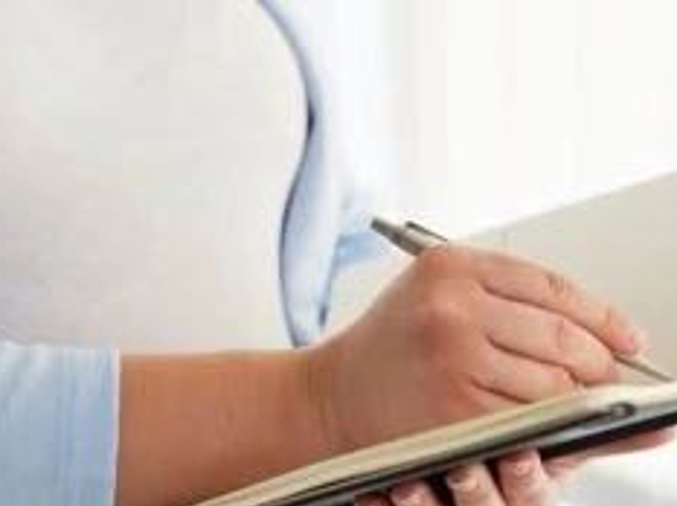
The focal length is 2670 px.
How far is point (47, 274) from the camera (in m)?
1.006
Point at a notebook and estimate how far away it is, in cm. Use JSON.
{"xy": [614, 254], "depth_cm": 100.5}
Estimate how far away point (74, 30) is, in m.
1.042
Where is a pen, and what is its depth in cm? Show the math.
Pixel: (431, 239)
Edge pixels: (373, 219), (672, 379)
Size in the image = √((672 - 373)² + (379 - 219)²) = 339 px
Real size ≈ 12.9 cm
Depth = focal length · real size / size in the image = 2670 · 12.9 / 339 = 101.6 cm
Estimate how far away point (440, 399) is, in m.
0.888
